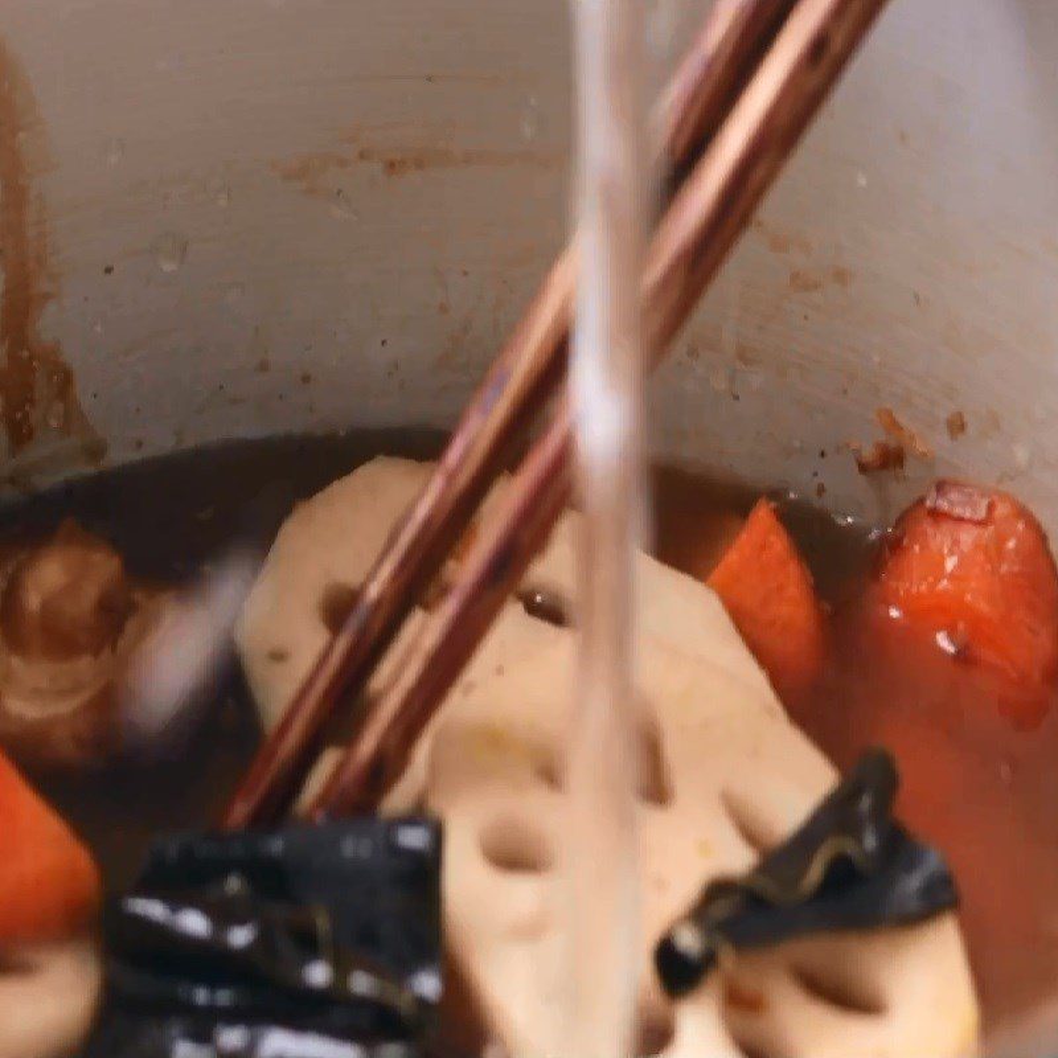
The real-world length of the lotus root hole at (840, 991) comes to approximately 0.5 in.
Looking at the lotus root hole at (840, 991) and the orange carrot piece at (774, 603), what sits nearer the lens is the lotus root hole.
